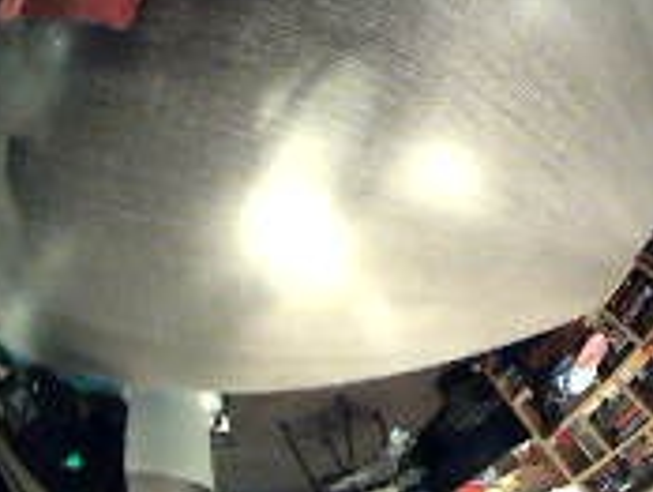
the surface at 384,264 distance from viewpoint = 16.2 cm
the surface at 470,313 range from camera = 20.7 cm
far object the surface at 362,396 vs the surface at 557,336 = the surface at 362,396
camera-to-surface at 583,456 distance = 117.8 cm
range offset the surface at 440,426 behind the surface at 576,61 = 201.6 cm
